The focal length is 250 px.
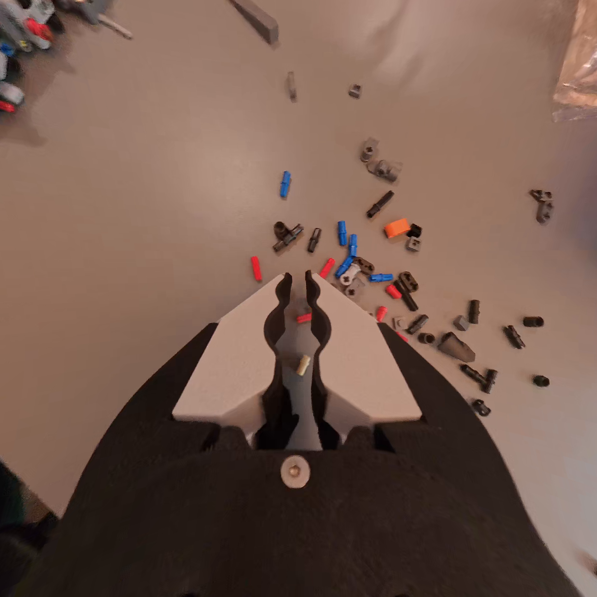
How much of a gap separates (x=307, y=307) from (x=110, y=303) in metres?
0.123

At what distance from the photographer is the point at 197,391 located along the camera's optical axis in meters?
0.069

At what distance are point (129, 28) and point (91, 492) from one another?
0.268 m

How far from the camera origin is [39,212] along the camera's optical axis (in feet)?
0.518

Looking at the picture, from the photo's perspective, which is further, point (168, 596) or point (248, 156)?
point (248, 156)

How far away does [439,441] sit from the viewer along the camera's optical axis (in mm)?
59

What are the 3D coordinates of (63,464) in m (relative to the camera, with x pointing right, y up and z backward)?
(-0.137, -0.097, -0.146)

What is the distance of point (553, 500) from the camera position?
162 mm

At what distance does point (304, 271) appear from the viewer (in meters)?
0.167

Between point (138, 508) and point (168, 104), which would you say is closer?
point (138, 508)

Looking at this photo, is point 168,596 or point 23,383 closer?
point 168,596

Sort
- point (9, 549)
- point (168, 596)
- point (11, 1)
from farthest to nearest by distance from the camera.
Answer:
point (9, 549), point (11, 1), point (168, 596)

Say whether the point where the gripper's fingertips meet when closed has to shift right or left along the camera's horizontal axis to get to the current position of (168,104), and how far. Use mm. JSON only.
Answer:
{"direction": "left", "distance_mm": 89}

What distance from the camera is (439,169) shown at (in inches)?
7.07

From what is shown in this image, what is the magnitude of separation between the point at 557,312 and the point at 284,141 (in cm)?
22.5

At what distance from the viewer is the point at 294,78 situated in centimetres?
17.1

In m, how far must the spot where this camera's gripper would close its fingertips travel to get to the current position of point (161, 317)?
0.091

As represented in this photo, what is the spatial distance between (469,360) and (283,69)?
23.7 cm

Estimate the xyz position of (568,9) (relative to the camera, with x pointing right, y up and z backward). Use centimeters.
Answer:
(21.4, 23.0, -19.9)

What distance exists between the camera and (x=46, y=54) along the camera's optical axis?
0.167 meters

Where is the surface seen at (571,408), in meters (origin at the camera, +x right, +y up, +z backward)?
(0.184, -0.074, -0.169)

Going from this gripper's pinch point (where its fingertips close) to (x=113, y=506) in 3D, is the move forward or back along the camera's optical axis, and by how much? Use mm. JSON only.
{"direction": "back", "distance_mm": 105}

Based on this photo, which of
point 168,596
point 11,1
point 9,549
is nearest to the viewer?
point 168,596

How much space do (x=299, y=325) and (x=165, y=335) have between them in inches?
3.32

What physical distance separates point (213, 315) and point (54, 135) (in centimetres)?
15.6

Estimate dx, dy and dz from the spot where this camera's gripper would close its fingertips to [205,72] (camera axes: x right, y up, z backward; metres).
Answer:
(-0.065, 0.142, -0.022)

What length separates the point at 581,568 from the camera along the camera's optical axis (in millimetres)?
159
